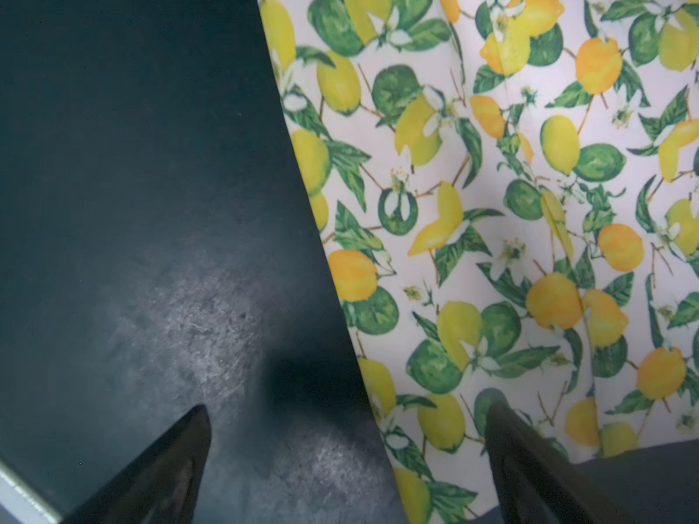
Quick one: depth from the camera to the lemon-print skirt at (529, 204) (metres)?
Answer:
0.134 m
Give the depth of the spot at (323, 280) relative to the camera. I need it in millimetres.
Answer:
132 mm
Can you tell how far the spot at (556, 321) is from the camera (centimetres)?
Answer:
13.5 cm
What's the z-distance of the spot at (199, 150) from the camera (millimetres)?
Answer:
128 mm
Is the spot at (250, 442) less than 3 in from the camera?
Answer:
no
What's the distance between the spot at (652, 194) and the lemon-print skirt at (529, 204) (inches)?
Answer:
2.6 in
